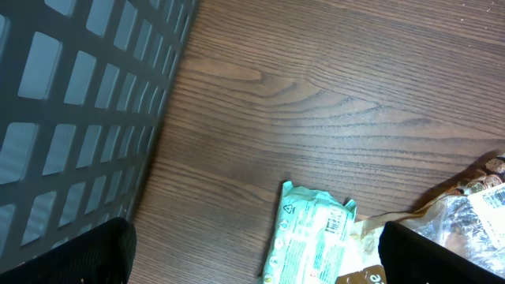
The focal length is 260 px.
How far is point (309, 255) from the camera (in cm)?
25.8
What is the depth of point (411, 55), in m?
0.269
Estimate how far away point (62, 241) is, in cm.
15.4
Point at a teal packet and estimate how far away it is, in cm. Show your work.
Pixel: (314, 222)
Edge pixels: (275, 232), (344, 250)
Apparent span = √((344 - 275)² + (250 - 232)²) = 71 px
Actual span ≈ 7.2 cm
Depth = focal length · actual span / apparent span = 260 · 7.2 / 71 = 26.4 cm
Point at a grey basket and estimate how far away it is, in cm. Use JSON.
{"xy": [91, 51], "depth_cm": 13.0}
